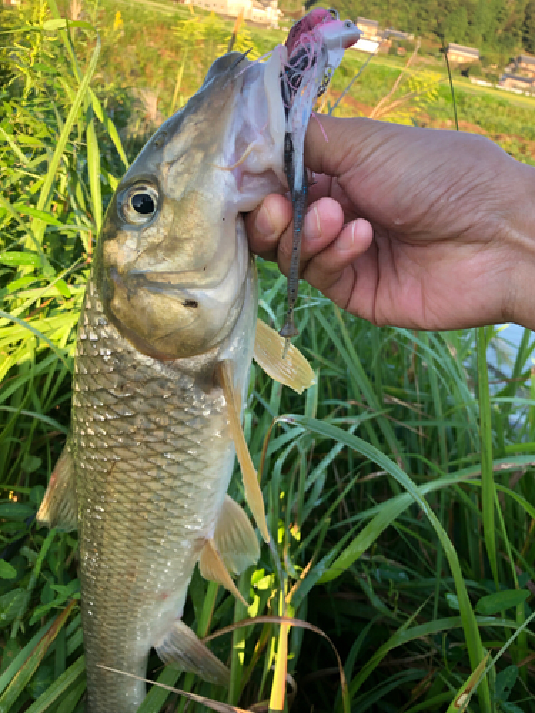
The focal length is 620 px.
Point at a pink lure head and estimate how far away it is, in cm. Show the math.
Pixel: (323, 32)
Edges: (288, 33), (358, 30)
Size in pixels = sqrt((358 - 288)**2 + (33 - 30)**2) = 70 px
Actual size ~ 2.6 cm
Distance = focal length * actual size / size in pixels = 620 * 2.6 / 70 = 23.0 cm
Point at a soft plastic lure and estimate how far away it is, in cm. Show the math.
Pixel: (300, 101)
Edges: (283, 335), (320, 7)
Size in pixels = sqrt((320 - 283)**2 + (335 - 7)**2) = 330 px
Actual size ~ 12.2 cm
Distance = focal length * actual size / size in pixels = 620 * 12.2 / 330 = 22.9 cm
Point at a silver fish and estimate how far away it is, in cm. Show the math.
Pixel: (174, 382)
Edges: (117, 708), (226, 57)
Size in pixels = sqrt((226 - 117)**2 + (708 - 57)**2) = 660 px
Actual size ~ 30.0 cm
Distance = focal length * actual size / size in pixels = 620 * 30.0 / 660 = 28.2 cm
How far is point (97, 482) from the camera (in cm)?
30.1
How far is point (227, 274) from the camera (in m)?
0.26
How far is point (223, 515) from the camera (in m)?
0.33
